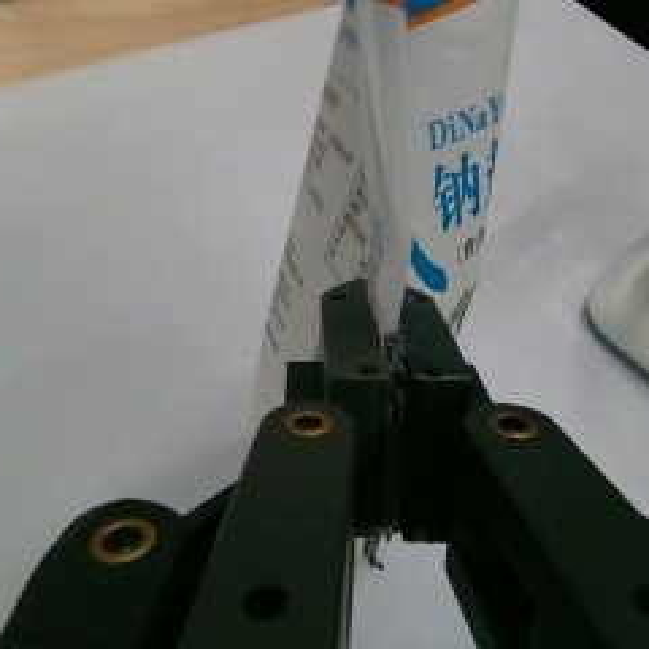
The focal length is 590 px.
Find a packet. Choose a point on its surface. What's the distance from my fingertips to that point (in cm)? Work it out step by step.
Where the fingertips would meet: at (367, 358), depth ≈ 11.2 cm
Packet: at (390, 209), depth ≈ 9.8 cm
Forward = object depth - fingertip depth = 9.8 - 11.2 = -1.4 cm
Right of the fingertips ≈ 0.3 cm
Down from the fingertips ≈ -2.6 cm
Total distance = sqrt(forward^2 + right^2 + down^2) = sqrt((-1.4)^2 + 0.3^2 + (-2.6)^2) = 3.0 cm
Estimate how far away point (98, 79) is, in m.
0.274
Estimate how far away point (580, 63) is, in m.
0.468
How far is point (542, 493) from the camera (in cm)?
6.2
